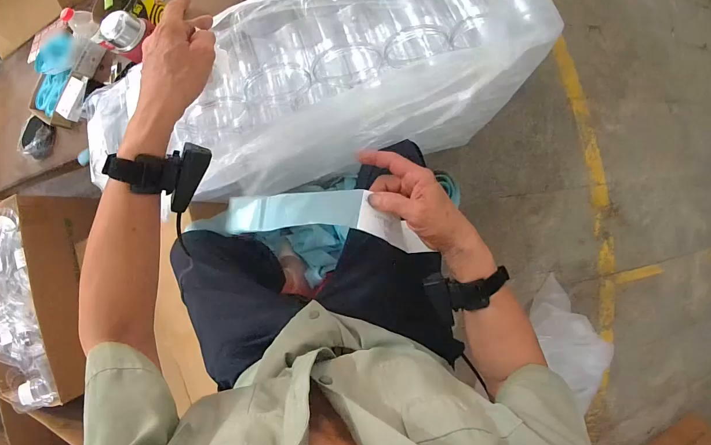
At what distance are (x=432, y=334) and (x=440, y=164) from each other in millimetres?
633

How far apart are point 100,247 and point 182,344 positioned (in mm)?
708

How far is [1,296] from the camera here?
0.579 meters

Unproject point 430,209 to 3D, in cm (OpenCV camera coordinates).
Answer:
(8.6, -1.5, 40.2)

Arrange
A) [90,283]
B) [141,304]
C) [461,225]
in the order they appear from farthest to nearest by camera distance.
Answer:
[461,225] > [141,304] > [90,283]

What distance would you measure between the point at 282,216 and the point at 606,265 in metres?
1.080

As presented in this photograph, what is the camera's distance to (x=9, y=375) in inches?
26.57

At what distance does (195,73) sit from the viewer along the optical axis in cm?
28.5

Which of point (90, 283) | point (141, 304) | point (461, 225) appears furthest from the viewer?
point (461, 225)

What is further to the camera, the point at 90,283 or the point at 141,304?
the point at 141,304

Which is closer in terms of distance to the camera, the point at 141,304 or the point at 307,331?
the point at 141,304

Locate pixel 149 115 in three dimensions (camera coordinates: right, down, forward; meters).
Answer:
(-0.177, -0.100, 0.267)

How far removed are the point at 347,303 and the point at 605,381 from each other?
3.581 feet

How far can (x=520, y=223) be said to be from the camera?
1.022 meters

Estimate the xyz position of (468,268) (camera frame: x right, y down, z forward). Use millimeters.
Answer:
(140, 53, 421)

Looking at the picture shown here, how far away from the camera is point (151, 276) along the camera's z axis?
0.311 m

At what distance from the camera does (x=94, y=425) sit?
197 millimetres

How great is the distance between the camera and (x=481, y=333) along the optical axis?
42.1 centimetres

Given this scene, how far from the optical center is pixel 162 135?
0.933 feet

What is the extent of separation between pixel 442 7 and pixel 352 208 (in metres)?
0.285

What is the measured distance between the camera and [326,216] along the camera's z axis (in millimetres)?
429

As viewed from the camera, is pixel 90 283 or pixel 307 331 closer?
pixel 90 283

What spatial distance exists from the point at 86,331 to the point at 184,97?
0.247m
